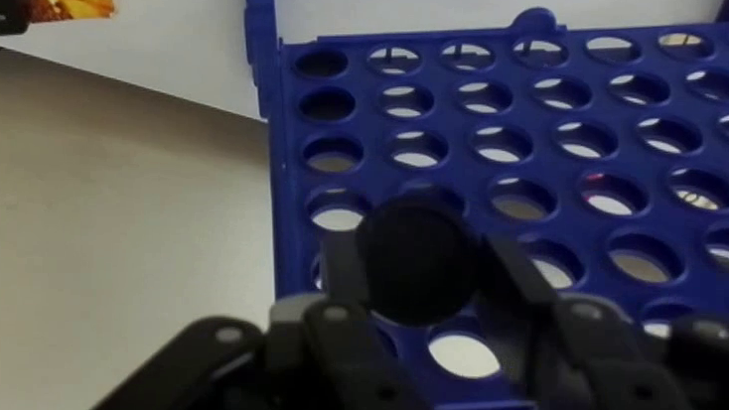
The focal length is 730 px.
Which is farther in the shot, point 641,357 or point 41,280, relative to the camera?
point 41,280

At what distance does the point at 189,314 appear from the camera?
376 mm

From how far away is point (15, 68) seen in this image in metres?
0.428

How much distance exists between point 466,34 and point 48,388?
9.78 inches

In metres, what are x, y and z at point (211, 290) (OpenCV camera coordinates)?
(-0.084, 0.047, 0.392)

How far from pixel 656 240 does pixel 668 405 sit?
173 millimetres

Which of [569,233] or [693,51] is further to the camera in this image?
[693,51]

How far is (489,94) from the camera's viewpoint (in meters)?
0.318

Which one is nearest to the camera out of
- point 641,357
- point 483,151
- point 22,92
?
point 641,357

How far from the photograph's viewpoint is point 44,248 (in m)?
0.362

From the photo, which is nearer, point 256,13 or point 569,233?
point 569,233

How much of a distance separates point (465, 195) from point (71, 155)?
249mm

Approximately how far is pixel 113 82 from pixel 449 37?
0.769 feet

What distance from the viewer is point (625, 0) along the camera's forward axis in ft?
1.329

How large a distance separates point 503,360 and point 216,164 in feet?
1.073

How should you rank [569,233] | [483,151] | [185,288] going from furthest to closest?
1. [185,288]
2. [483,151]
3. [569,233]

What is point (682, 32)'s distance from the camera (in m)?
0.347

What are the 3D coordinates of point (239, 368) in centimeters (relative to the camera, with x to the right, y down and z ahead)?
(-1.9, 2.5, 11.1)

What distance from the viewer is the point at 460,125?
294 mm

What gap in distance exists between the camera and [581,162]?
11.12 inches

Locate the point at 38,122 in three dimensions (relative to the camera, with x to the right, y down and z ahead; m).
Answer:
(-0.191, -0.048, 0.411)

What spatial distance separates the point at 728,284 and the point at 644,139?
70mm

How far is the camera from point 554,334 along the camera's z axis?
0.417 ft
